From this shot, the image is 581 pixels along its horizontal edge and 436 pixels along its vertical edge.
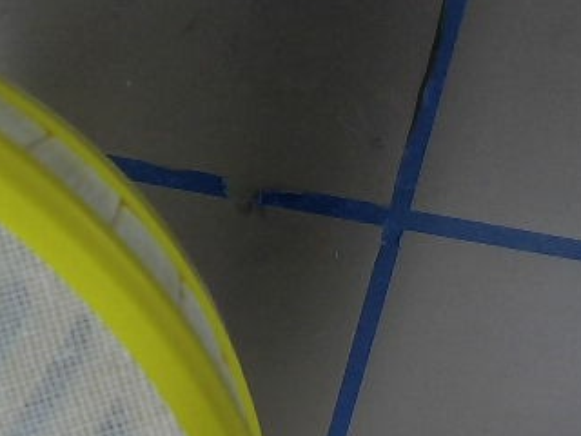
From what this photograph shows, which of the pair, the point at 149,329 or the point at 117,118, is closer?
the point at 149,329

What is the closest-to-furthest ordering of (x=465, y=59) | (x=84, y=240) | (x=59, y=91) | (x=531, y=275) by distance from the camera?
(x=84, y=240), (x=59, y=91), (x=465, y=59), (x=531, y=275)

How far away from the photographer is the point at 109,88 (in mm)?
374

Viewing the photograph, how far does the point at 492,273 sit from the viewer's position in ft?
1.390

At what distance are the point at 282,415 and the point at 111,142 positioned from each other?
163 millimetres

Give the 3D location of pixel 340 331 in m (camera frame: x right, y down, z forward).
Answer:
(0.025, 0.057, 0.419)

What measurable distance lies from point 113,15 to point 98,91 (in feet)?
0.108

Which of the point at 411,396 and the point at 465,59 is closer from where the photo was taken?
the point at 465,59

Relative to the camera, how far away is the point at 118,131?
379mm

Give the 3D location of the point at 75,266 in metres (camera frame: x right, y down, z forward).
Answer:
(-0.029, 0.006, 0.110)

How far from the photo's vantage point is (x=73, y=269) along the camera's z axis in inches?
4.33

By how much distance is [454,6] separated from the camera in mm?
389

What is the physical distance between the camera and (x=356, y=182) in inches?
15.81

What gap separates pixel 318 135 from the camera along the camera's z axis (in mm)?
393

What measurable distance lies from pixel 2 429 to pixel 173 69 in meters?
0.248

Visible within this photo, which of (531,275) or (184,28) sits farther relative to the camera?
(531,275)

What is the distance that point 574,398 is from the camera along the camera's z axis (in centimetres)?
44.8

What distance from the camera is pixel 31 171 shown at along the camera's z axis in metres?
0.110

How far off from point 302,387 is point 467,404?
0.289 ft

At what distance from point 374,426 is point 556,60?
0.197m

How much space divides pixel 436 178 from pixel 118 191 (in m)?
0.288

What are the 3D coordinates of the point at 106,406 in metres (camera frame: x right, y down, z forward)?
(-0.034, 0.035, 0.150)

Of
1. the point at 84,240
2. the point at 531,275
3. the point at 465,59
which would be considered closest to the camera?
the point at 84,240
